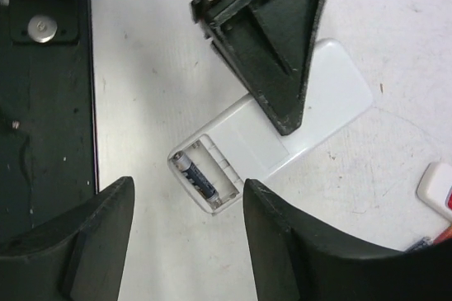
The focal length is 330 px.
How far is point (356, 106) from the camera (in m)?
0.199
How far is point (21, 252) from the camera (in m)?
0.064
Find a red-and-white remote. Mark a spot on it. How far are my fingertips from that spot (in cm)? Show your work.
Where the fingertips would meet: at (187, 185), depth ≈ 14.9 cm
Red-and-white remote: at (441, 187), depth ≈ 37.6 cm
Ahead = object depth - fingertip depth = 37.6 - 14.9 = 22.7 cm
Right of the fingertips ≈ 29.3 cm
Down from the fingertips ≈ 3.1 cm
Distance = √(ahead² + right² + down²) = √(22.7² + 29.3² + 3.1²) = 37.2 cm
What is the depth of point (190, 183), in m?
0.214
